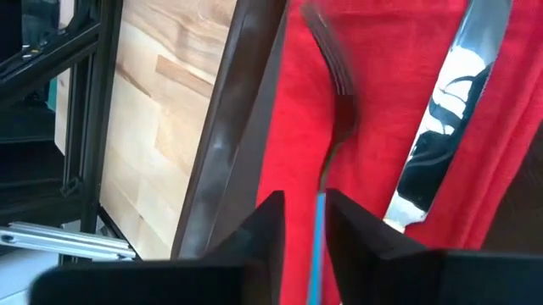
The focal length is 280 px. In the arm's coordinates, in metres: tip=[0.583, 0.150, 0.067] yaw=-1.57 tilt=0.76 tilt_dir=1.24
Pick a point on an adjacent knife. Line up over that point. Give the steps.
Adjacent knife: at (441, 127)
Going straight down, the gripper lands at: (354, 180)
Error right in the image ≈ 0.038 m
Error up in the image ≈ 0.029 m
Image right, in the arm's axes = (cos(yaw), sin(yaw)) = (cos(-1.57), sin(-1.57)) = (0.001, -1.000)
Image up, in the arm's axes = (-sin(yaw), cos(yaw)) = (1.000, 0.001)
Move = error right × image right + error up × image up = 0.038 × (0.001, -1.000) + 0.029 × (1.000, 0.001) = (0.029, -0.038) m
Goal = tip + move = (0.583, 0.150) + (0.029, -0.038) = (0.612, 0.112) m
Distance to move = √(0.029² + (-0.038)²) = 0.048 m
Already lined up (within 0.02 m)? 0.048 ≥ 0.02, so no
